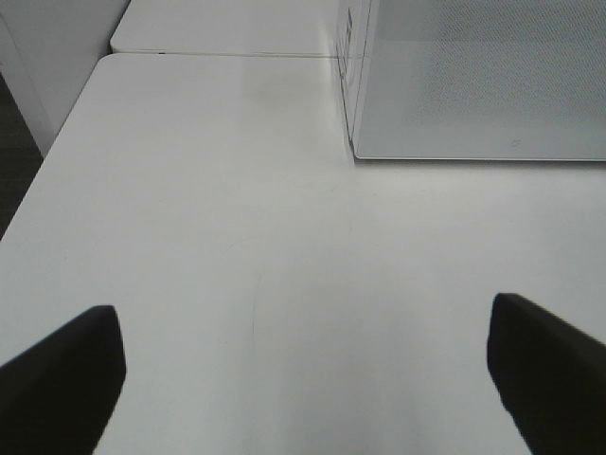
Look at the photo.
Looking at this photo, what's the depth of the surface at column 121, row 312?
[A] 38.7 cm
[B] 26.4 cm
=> A
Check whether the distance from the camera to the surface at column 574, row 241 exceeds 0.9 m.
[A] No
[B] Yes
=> A
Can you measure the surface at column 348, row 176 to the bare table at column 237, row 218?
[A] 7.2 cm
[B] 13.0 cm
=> B
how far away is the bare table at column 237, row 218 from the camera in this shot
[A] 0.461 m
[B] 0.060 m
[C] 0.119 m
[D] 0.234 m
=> A
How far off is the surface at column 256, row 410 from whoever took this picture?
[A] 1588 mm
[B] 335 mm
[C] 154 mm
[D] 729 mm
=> B
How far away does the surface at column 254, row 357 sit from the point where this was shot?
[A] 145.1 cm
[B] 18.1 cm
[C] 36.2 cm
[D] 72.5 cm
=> C
